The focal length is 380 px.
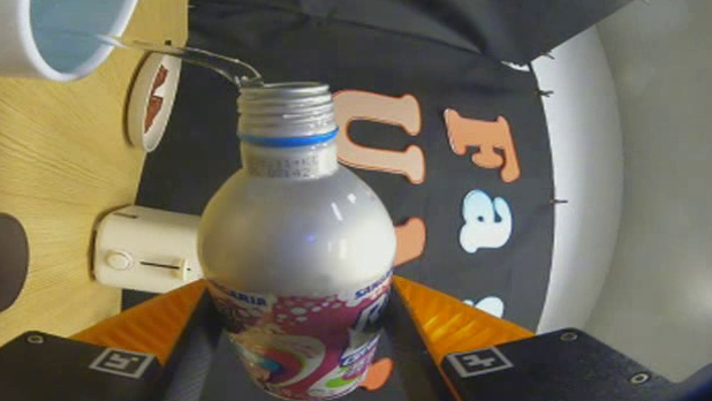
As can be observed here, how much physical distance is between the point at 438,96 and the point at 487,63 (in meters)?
0.263

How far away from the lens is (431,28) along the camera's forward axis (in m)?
0.963

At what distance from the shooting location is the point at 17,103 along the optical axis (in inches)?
6.24

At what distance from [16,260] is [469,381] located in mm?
307

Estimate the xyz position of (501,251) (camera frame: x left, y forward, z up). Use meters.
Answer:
(-0.444, 1.082, -0.188)

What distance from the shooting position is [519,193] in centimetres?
112.0

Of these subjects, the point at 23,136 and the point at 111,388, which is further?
the point at 23,136

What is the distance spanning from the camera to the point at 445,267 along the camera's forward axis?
100.9 centimetres

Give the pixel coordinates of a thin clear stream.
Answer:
(190, 54)

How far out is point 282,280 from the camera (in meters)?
0.102

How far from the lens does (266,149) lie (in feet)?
0.327

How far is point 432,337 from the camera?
0.351ft

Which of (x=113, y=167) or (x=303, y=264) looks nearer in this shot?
(x=303, y=264)

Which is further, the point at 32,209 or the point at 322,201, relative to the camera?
the point at 32,209

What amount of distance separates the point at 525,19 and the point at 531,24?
4.0 centimetres

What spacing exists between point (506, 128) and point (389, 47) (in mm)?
468

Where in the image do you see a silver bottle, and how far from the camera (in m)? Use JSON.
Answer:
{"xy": [296, 237], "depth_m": 0.101}

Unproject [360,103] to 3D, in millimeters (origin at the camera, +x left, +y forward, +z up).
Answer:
(-15, 956, 289)

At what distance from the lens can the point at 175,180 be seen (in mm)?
745
